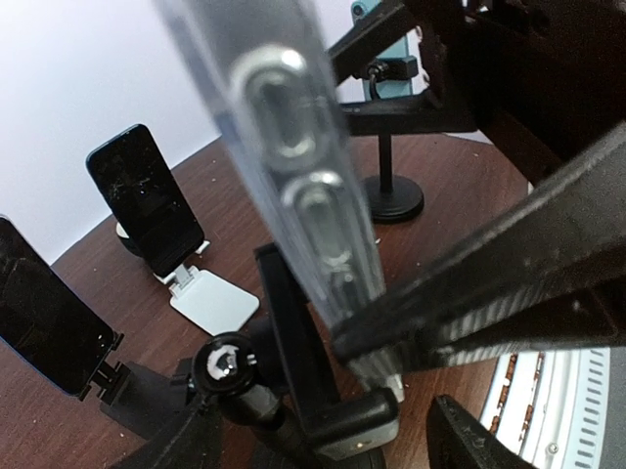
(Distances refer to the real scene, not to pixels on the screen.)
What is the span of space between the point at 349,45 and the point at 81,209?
0.68 meters

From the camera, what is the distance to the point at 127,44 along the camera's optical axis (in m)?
0.52

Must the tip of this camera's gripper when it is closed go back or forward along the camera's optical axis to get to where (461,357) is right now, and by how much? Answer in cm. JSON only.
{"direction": "back", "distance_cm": 4.0}

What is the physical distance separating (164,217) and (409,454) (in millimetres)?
313

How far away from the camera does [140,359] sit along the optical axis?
326mm

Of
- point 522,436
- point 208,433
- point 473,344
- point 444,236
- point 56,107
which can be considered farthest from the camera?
point 56,107

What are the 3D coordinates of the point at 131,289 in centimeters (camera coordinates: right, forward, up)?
(-27.0, 41.3, -6.4)

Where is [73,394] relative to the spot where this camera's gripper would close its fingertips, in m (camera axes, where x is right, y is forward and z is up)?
(-0.196, 0.097, -0.065)

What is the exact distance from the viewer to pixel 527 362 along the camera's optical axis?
0.876ft

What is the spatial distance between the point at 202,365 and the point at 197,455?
2.9 centimetres

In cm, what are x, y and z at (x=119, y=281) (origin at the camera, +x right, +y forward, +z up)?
(-30.2, 42.8, -5.6)

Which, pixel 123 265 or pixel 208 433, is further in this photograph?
pixel 123 265

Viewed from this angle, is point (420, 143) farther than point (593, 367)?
Yes

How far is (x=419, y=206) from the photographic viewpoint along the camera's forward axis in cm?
45.4

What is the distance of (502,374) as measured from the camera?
26.5 cm

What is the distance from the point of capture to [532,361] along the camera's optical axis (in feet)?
0.88

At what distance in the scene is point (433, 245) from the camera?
1.333ft

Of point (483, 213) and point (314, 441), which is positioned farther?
point (483, 213)

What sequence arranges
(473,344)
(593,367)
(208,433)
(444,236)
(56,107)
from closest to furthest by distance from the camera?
1. (473,344)
2. (208,433)
3. (593,367)
4. (444,236)
5. (56,107)

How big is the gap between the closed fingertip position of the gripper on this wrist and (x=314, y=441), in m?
0.02

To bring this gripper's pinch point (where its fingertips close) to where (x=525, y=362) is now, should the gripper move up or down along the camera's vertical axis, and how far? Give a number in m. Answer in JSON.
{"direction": "down", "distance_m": 0.064}

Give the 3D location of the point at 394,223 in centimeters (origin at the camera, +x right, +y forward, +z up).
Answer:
(10.0, 44.4, 2.9)

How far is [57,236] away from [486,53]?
72.2 cm

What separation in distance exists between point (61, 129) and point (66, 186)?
0.11 m

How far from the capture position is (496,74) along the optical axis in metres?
0.09

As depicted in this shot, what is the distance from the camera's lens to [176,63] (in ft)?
2.10

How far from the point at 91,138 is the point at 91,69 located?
14.1cm
